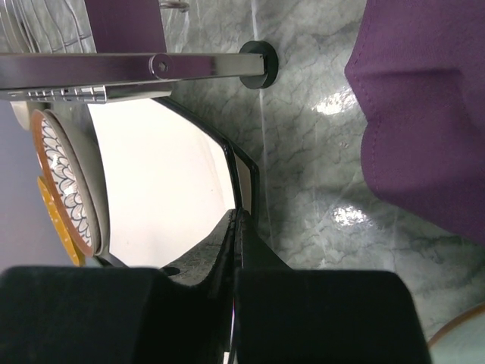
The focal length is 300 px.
Please find the distance between the rack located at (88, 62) and the gripper's fingertips. Give it in centimeters.
Answer: 9.1 centimeters.
how much do we shift the wrist sideways to center the fingers on the cream divided plate located at (170, 185)
Give it in centimeters.
Answer: Left: 5.6 centimeters.
In the approach direction, what's the distance between the fingertips and the cream divided plate located at (170, 185) (centimeters)?
Answer: 6.6 centimeters.
